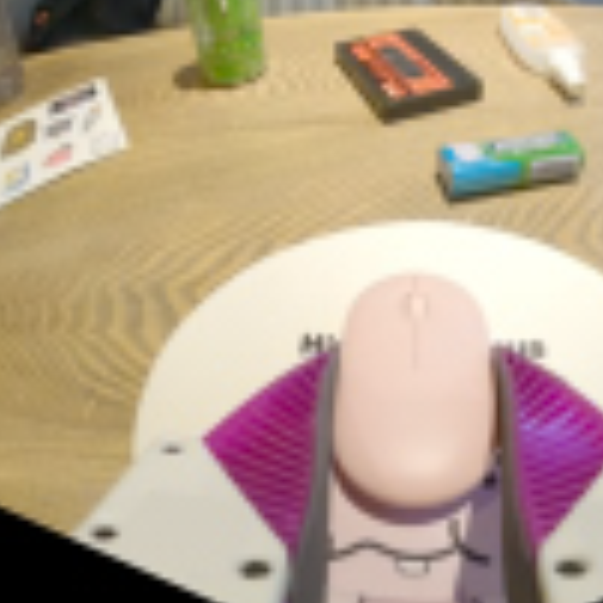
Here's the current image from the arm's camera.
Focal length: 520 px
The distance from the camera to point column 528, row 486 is 4 inches.
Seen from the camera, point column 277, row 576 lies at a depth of 3 inches.
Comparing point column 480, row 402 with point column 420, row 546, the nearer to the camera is point column 480, row 402.
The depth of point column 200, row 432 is 8 inches.
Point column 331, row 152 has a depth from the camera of 13 inches.
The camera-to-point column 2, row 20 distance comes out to 16 inches.
